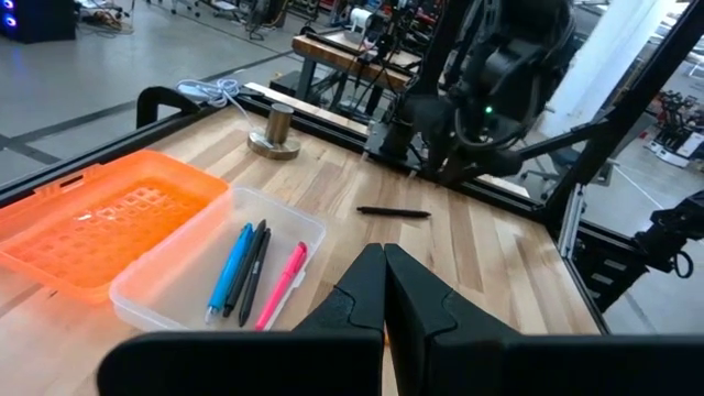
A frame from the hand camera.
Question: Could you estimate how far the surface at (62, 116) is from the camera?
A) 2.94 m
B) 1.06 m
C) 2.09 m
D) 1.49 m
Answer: C

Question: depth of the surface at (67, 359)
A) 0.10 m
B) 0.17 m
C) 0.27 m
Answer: C

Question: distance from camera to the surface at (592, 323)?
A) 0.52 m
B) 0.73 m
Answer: A

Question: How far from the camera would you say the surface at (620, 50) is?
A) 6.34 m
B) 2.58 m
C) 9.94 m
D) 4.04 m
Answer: D

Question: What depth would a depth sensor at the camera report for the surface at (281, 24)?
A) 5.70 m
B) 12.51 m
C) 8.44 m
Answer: A

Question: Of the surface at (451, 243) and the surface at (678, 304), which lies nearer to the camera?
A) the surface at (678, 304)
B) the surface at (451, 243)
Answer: B

